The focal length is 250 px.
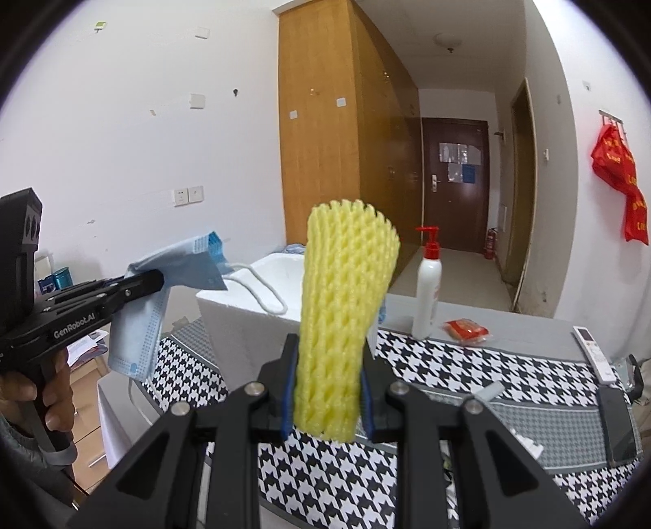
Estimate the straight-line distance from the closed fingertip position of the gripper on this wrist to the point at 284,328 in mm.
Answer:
96

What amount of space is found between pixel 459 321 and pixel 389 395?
1.406 feet

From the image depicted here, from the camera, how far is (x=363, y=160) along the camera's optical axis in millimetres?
1414

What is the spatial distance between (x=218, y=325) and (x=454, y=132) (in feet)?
12.981

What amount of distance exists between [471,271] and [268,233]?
243.6 centimetres

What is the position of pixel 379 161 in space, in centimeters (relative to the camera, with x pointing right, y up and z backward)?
(38.4, 84.1, -164.9)

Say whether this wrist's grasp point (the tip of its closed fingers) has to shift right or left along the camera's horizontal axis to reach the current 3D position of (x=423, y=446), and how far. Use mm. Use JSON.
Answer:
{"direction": "right", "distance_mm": 23}

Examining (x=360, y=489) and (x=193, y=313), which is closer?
(x=360, y=489)

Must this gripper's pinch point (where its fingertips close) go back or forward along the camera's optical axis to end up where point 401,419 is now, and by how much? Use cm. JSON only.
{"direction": "back", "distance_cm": 6.5}

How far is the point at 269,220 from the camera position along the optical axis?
5.364ft

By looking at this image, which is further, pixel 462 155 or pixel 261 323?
pixel 462 155

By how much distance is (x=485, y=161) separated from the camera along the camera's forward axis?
2.798 m

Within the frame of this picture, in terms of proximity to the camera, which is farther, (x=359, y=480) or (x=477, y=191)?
(x=477, y=191)

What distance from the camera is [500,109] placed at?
212.2 centimetres

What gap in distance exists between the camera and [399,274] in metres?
2.638

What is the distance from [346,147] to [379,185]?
461 millimetres

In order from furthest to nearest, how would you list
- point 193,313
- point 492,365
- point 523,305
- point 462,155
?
point 462,155 > point 523,305 > point 193,313 > point 492,365

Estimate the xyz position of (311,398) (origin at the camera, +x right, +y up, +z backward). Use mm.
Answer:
(-6, -48, -90)

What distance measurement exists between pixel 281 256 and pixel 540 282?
174.7 cm

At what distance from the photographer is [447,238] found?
11.527 feet

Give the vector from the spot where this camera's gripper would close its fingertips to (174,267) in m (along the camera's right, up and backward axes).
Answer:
(-0.116, 0.044, -0.035)

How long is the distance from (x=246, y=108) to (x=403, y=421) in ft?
5.529

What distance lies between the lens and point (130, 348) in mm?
144

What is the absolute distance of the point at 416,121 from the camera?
2828mm

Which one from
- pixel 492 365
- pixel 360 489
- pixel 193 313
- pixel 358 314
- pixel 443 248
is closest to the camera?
pixel 358 314

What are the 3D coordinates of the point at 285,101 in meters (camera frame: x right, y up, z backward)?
(-0.281, 1.224, -1.415)

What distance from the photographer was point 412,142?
2.631 meters
